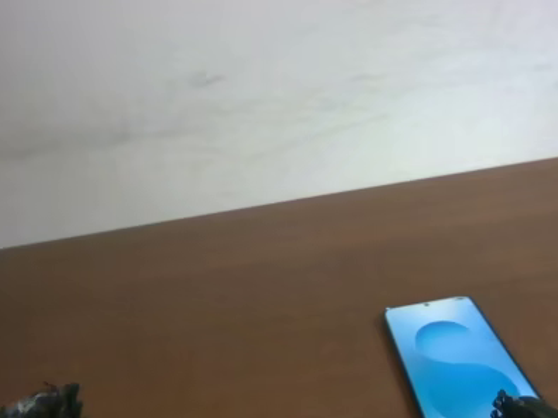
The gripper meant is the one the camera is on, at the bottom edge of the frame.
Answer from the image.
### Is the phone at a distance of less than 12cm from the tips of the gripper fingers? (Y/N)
N

